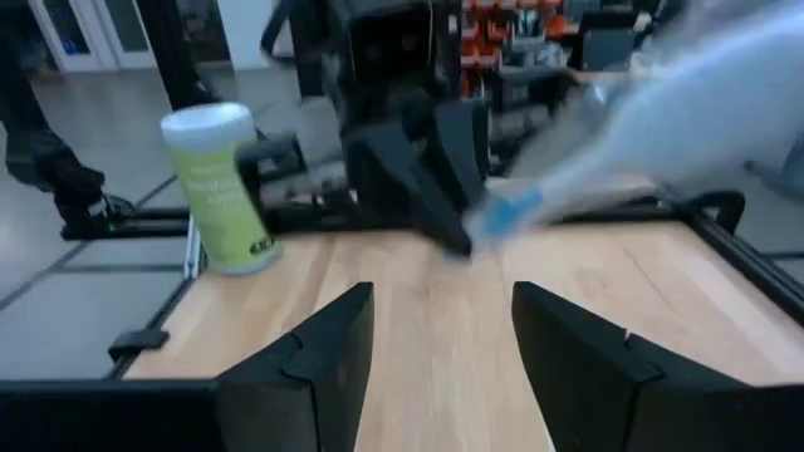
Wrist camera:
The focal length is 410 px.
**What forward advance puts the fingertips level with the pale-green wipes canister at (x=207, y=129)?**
Approximately 0.374 m.

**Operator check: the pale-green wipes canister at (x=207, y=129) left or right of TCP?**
Confirmed: left.

